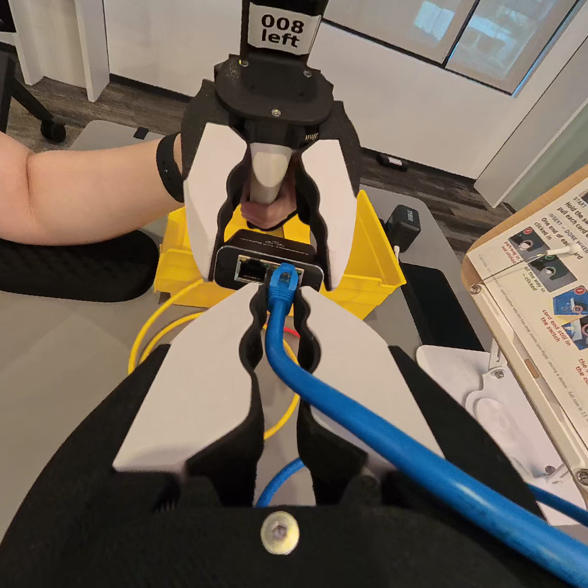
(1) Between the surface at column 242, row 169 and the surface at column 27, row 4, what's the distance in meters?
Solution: roughly 2.80 m
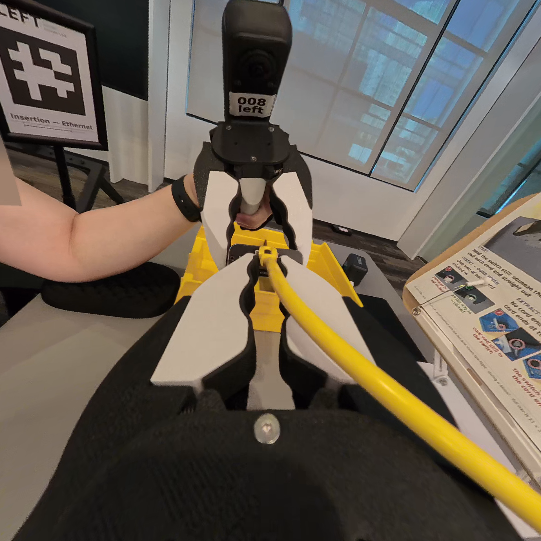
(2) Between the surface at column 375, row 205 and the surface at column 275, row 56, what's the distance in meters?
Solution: roughly 3.36 m
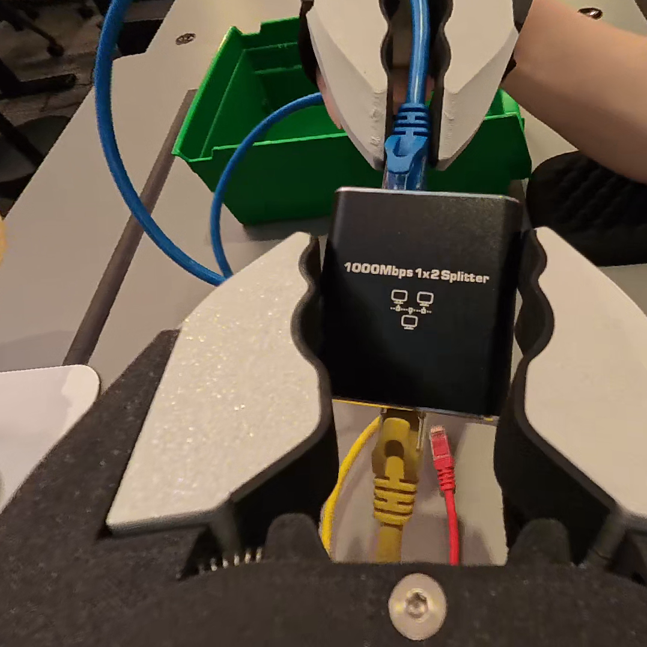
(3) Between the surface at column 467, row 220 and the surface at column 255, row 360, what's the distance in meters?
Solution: roughly 0.06 m
